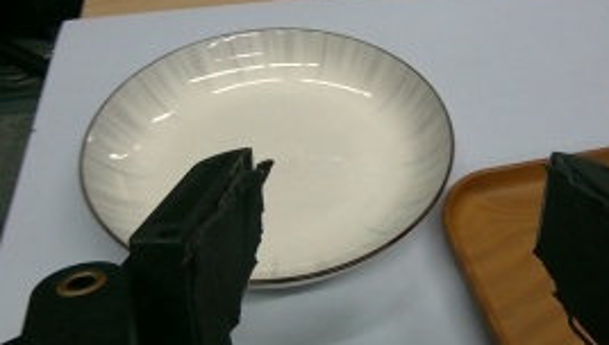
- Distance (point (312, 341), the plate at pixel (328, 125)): 124 mm.
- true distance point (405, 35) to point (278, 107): 125 mm.
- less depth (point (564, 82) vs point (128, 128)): Point (128, 128).
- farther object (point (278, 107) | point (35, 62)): Point (35, 62).
